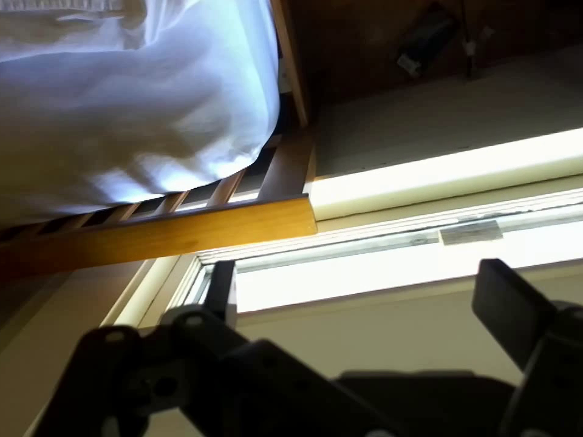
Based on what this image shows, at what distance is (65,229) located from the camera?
0.778 m

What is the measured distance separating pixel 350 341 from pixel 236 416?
0.462 m

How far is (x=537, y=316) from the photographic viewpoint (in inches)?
5.04

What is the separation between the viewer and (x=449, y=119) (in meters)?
0.962

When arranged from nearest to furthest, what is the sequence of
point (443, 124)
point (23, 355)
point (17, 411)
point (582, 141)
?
1. point (17, 411)
2. point (23, 355)
3. point (582, 141)
4. point (443, 124)

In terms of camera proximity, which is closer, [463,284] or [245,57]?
[463,284]

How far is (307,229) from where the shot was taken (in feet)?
2.134

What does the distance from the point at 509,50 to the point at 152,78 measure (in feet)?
3.526

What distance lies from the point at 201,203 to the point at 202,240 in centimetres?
13.3

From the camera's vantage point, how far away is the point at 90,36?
0.602 metres

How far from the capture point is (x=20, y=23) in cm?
58.9

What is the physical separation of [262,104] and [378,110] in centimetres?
55.6

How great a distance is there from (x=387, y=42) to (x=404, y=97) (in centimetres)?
19.4

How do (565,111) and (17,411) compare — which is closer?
(17,411)

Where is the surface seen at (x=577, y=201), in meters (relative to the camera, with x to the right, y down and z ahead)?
(0.480, -0.028, 0.770)

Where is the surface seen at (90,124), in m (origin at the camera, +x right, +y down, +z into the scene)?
(-0.323, -0.151, 0.704)

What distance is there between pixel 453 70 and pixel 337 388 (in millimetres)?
1411

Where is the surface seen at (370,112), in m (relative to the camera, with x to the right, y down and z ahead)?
(0.210, -0.282, 1.197)

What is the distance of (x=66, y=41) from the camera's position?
0.601 meters

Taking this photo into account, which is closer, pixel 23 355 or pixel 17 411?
pixel 17 411

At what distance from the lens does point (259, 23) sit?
2.493ft

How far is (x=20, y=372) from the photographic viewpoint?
0.584m

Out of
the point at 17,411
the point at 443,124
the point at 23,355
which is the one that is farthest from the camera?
the point at 443,124
